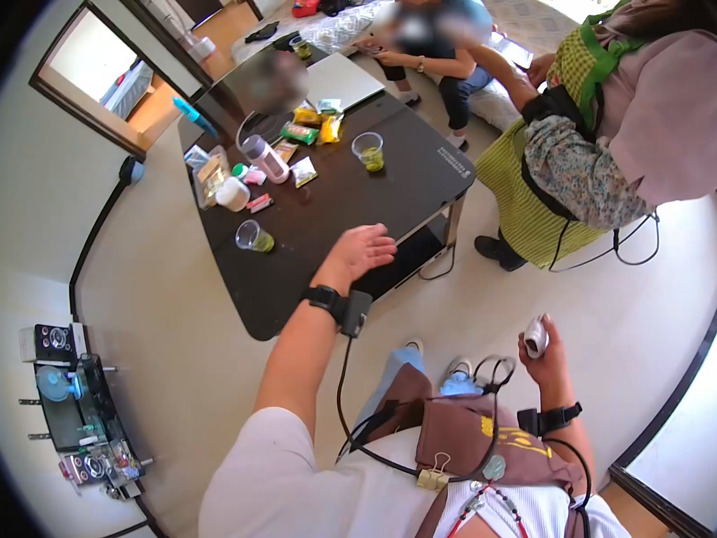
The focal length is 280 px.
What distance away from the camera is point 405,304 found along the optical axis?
1.183 m

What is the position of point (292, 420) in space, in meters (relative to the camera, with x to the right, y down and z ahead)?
(-0.072, 0.157, 0.251)

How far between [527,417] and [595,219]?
1.050ft

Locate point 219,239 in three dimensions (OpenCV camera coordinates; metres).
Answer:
(-0.456, -0.097, 0.815)

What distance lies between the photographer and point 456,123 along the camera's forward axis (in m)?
1.001

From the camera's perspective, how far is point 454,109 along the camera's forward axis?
0.939 meters

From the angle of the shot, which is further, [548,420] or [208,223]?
[208,223]

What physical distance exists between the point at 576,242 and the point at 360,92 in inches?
30.14

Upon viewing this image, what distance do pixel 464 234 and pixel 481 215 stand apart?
131 mm

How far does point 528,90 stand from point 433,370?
106.3cm

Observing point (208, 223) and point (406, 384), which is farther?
point (208, 223)

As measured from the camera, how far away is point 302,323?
1.230 ft

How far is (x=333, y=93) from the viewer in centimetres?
78.5

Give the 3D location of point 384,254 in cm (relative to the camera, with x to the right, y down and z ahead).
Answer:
(5.0, -2.8, 52.4)

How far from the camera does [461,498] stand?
0.518 feet

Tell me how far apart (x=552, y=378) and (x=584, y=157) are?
0.330 metres

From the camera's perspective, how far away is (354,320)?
40.0 cm

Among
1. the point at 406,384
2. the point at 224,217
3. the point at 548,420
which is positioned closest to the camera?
the point at 548,420

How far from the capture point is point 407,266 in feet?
3.941

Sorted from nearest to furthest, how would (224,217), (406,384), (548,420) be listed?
(548,420)
(406,384)
(224,217)

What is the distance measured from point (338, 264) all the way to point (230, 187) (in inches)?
22.10

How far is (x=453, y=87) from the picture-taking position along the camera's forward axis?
2.810 ft
